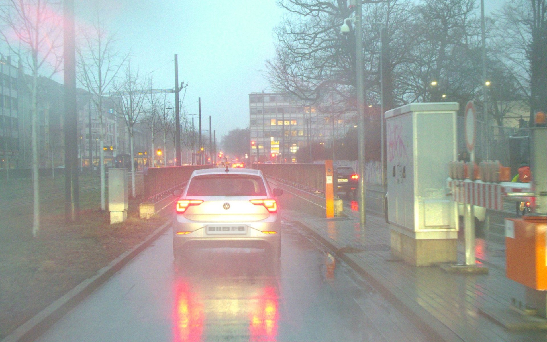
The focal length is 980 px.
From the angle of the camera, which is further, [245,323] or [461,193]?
[245,323]

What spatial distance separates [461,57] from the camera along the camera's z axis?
433 inches

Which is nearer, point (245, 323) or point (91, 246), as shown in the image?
point (245, 323)

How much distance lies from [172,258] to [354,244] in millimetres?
3988

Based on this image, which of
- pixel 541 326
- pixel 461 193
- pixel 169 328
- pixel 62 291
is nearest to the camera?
pixel 541 326

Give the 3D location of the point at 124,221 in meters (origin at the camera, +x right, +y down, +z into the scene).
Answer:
(-3.68, 1.33, 24.45)

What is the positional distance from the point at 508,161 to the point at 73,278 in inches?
211

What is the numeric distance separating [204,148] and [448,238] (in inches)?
151

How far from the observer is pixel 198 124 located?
14.3 m

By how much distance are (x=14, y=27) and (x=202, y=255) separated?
741 cm

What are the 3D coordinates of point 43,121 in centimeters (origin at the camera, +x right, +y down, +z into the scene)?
(-449, -89, 1918)

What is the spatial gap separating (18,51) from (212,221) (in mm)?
6981

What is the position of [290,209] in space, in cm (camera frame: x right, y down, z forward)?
(28, 62, 1441)

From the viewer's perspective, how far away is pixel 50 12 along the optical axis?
19.2 m

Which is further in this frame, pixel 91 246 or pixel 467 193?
pixel 91 246

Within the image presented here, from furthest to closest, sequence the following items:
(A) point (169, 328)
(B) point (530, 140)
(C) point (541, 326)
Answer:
(A) point (169, 328)
(B) point (530, 140)
(C) point (541, 326)

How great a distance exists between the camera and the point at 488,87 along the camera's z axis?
10.4 metres

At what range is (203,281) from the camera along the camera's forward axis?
14301 mm

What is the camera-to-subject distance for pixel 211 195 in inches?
564

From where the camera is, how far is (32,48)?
19.3 m

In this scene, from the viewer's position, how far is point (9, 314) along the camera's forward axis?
9.11 metres

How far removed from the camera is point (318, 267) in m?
14.3

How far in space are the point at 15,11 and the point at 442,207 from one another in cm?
1004
